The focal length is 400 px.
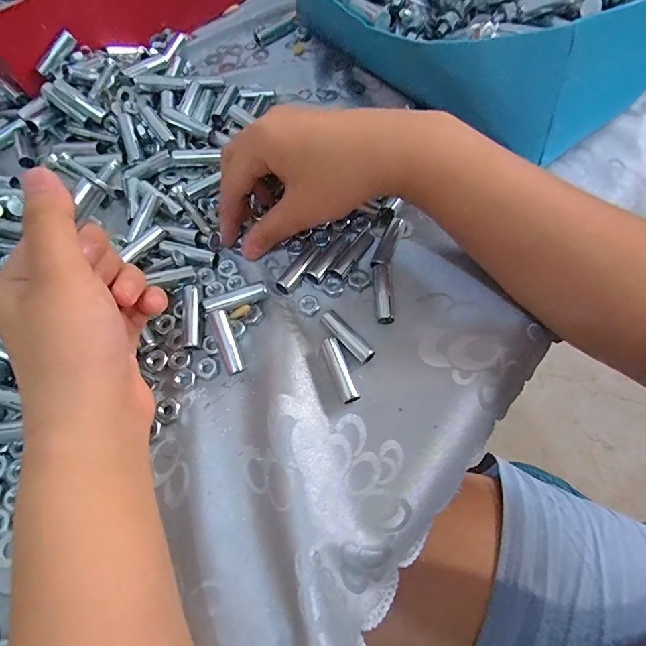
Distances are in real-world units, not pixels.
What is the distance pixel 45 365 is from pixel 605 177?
14.75 inches

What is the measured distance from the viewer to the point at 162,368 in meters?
0.244

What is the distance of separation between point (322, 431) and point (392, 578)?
84 mm

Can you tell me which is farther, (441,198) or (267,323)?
(267,323)

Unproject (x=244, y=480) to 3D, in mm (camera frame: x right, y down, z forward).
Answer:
(-42, 85, 218)

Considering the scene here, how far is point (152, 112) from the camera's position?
311 mm

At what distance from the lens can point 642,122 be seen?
0.325m

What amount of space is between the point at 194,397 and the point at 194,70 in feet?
1.009

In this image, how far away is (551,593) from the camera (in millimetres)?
277

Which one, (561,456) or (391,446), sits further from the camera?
(561,456)

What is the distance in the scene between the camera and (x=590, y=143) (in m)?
0.325

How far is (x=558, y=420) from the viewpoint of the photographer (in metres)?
0.944

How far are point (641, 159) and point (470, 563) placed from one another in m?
0.324

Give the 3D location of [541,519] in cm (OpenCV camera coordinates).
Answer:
(16.6, 14.8, 30.5)

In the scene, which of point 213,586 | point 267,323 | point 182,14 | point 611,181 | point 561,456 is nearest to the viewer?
point 213,586

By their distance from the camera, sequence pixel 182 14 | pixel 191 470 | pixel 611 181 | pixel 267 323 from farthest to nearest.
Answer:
pixel 182 14 → pixel 611 181 → pixel 267 323 → pixel 191 470

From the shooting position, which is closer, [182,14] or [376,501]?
[376,501]

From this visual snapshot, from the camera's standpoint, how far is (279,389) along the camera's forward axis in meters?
0.231

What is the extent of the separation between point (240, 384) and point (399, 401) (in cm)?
9.5

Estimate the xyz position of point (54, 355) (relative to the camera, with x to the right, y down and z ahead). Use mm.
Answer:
(-104, 13, 156)

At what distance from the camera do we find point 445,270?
0.892 ft

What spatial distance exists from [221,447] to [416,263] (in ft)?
0.559

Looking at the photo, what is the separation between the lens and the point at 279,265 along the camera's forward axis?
0.278 m
